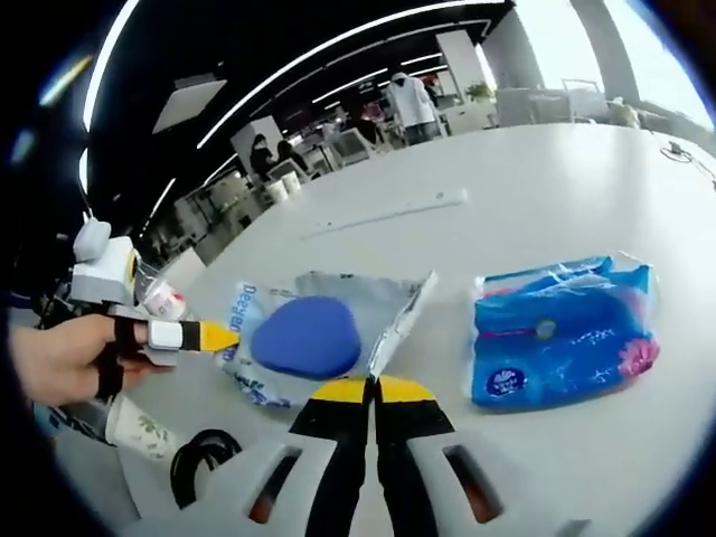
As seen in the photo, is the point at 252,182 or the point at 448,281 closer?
the point at 448,281

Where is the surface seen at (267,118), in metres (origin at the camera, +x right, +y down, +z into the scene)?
(-2.170, -3.322, 3.915)

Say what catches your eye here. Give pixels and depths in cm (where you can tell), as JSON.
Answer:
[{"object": "glossy white table", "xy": [537, 190], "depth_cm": 24.9}, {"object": "paper cup", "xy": [135, 425]}, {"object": "soft blue plastic tissue pack", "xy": [563, 330], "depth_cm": 10.2}]

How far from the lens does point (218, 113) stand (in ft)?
9.568

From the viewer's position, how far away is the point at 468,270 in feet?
0.649

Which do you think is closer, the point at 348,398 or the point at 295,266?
the point at 348,398

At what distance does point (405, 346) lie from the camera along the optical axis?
0.164m

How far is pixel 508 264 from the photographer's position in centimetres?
18.1

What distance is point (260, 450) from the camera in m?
0.050

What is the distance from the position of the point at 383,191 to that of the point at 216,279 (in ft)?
1.436

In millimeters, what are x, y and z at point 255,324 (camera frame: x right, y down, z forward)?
(-114, 52, 213)

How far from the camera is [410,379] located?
0.464 feet

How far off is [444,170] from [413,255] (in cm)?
28.4

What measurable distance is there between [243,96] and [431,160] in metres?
4.457

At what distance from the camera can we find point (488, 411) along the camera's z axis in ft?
0.340

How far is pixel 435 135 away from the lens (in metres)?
2.287

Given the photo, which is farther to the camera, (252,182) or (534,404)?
(252,182)

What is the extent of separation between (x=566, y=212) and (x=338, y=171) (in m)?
0.871
